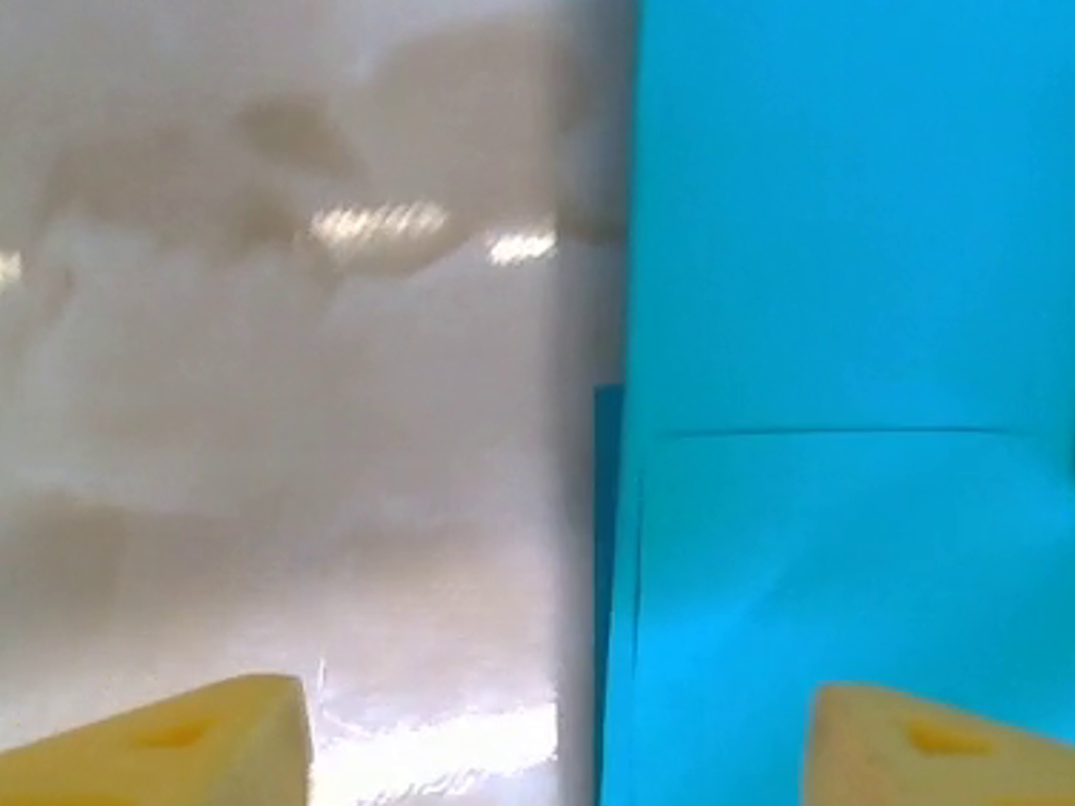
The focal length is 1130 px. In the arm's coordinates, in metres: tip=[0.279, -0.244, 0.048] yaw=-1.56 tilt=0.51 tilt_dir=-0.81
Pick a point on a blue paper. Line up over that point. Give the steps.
Blue paper: pixel (1062, 50)
Spot straight below the gripper: (427, 581)
Gap right in the picture ≈ 0.079 m
Gap up in the picture ≈ 0.063 m
Picture right, in the arm's axes = (cos(yaw), sin(yaw)) = (cos(-1.56), sin(-1.56)) = (0.011, -1.000)
Picture up, in the arm's axes = (-sin(yaw), cos(yaw)) = (1.000, 0.011)
Move = gap right · picture right + gap up · picture up = 0.079 · (0.011, -1.000) + 0.063 · (1.000, 0.011) = (0.064, -0.078) m
New position = tip + move = (0.279, -0.244) + (0.064, -0.078) = (0.343, -0.322) m
Distance to move = √(0.064² + (-0.078)²) = 0.101 m
Lined up to begin with (within 0.02 m)? 0.101 ≥ 0.02, so no
